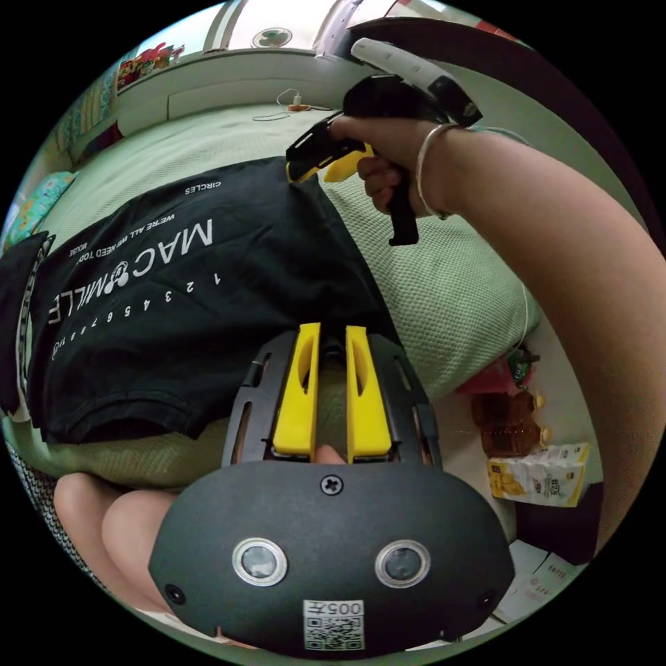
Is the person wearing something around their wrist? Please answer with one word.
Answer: Yes
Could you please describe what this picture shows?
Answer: A black T-shirt with white lettering lies on a pale green bed cover, with a gripper with yellow jaws in the foreground and a person's hand holding another gripper above the shirt.
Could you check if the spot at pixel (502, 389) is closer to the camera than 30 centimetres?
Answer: nope
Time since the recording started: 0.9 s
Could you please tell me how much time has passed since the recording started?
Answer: 0.9 s
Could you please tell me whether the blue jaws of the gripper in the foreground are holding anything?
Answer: The jaws are yellow, not blue, and they look empty.
